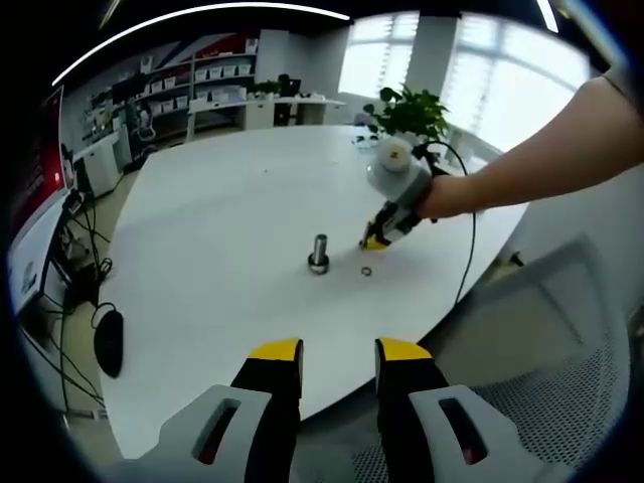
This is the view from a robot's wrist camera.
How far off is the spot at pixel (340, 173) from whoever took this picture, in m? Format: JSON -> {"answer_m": 0.650}
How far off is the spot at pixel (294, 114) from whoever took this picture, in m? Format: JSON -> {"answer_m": 3.504}
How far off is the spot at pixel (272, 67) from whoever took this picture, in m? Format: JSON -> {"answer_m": 3.435}
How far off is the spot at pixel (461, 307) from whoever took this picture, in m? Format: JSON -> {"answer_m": 0.335}
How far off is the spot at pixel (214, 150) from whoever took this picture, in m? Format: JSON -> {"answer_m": 0.719}
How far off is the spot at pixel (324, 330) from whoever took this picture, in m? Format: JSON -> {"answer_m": 0.275}
